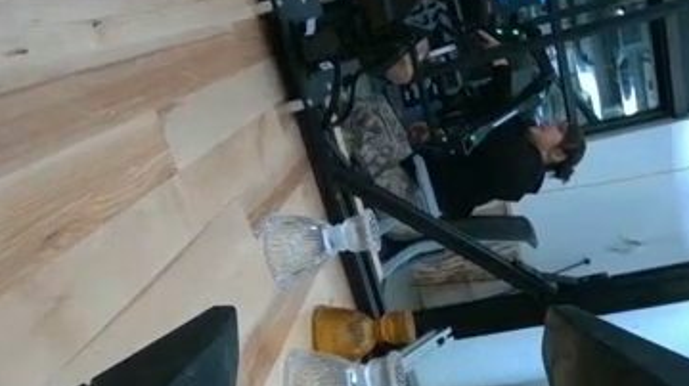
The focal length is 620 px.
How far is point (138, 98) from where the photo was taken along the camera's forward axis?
0.409m

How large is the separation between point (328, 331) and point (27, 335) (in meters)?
0.387

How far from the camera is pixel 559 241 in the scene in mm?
4598

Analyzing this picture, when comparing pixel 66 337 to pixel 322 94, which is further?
pixel 322 94

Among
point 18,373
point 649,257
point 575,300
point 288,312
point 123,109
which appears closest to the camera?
point 18,373

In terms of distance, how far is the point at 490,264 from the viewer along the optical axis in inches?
29.48

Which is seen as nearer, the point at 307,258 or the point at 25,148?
the point at 25,148

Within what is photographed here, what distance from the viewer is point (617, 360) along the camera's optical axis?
82mm

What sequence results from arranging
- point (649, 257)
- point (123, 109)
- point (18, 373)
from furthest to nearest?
point (649, 257)
point (123, 109)
point (18, 373)

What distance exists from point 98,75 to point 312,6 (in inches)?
14.62

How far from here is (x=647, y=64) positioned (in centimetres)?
446.6

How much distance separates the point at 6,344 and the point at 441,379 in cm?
480.6

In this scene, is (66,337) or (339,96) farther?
(339,96)

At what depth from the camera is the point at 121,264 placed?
0.348 metres

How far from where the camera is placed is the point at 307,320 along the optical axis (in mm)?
623

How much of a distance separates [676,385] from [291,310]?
1.741 feet

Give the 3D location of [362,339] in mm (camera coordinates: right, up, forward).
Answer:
(19, -151, 631)

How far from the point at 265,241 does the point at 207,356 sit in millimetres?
479

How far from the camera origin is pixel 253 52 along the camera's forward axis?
64.9 cm

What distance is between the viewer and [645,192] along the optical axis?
443.5 cm

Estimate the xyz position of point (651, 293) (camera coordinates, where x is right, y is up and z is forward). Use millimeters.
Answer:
(351, -115, 701)

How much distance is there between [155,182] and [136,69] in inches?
3.03

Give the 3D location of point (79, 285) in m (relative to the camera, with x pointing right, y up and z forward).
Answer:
(-0.135, -0.047, 0.310)
